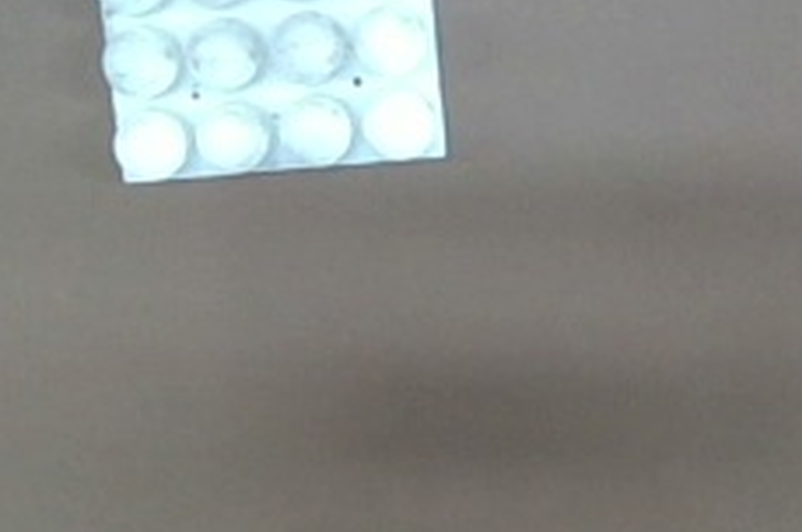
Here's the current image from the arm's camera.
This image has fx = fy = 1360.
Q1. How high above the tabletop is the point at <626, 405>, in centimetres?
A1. 0.0 cm.

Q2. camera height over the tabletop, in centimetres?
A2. 53.1 cm.

